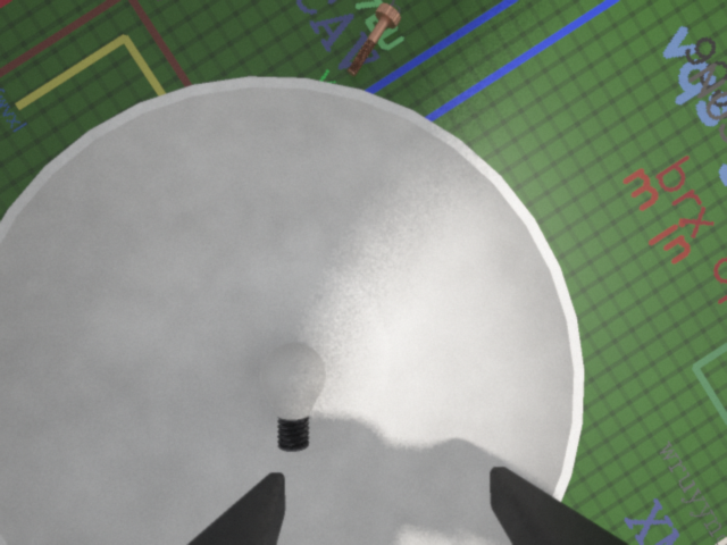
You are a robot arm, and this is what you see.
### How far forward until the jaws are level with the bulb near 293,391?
21 millimetres

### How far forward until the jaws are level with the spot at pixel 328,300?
44 millimetres

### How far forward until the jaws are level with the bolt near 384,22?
41 millimetres

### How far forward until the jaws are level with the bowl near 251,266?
44 millimetres

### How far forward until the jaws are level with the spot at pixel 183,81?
47 millimetres

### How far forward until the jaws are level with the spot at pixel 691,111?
50 millimetres

